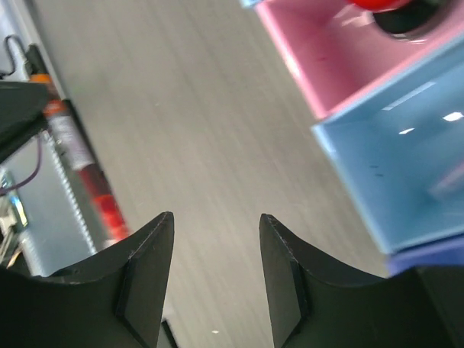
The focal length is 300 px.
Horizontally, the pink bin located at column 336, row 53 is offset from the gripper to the right.
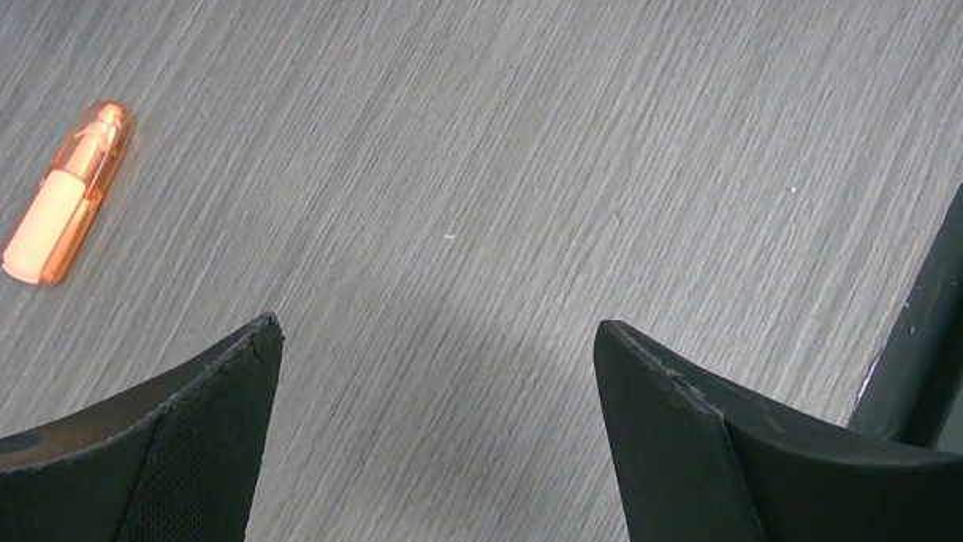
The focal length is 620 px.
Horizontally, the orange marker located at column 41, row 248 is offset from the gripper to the left.
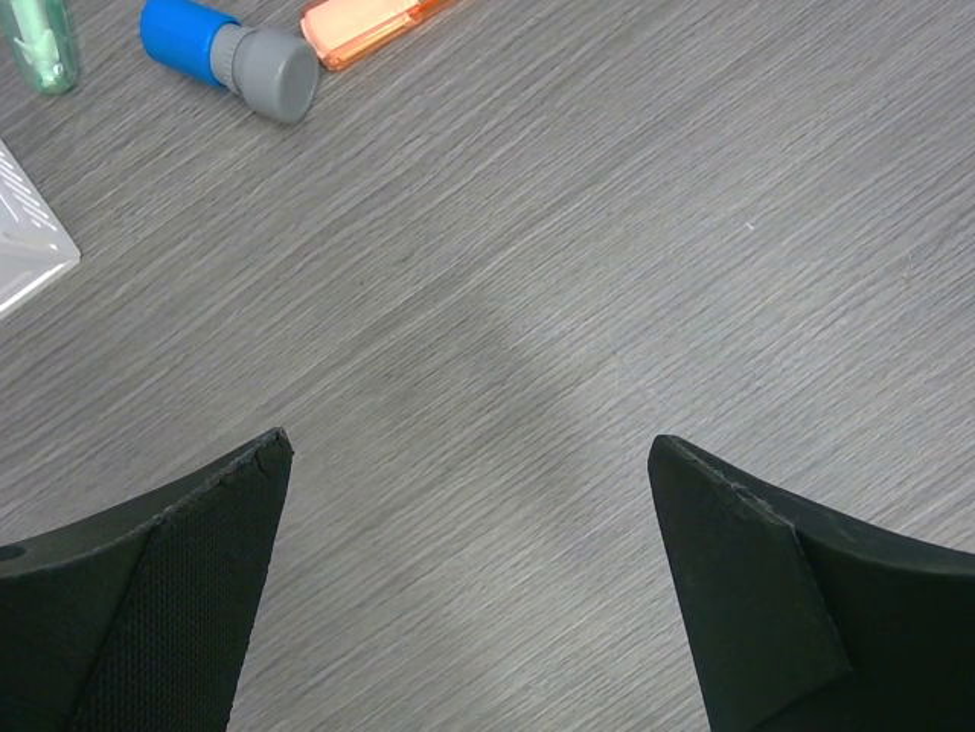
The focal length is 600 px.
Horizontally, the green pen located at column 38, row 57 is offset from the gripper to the left.
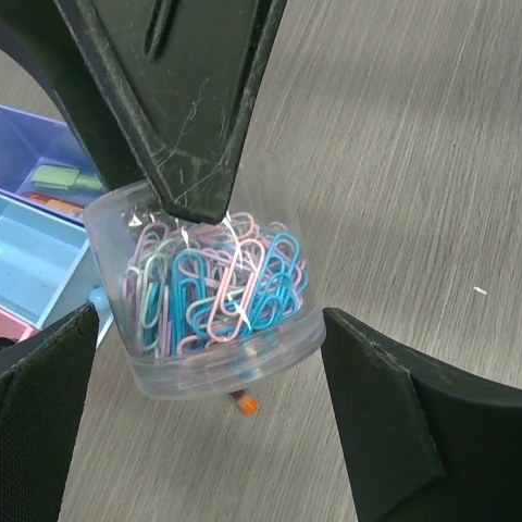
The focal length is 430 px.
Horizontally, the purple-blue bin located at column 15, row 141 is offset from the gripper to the left.
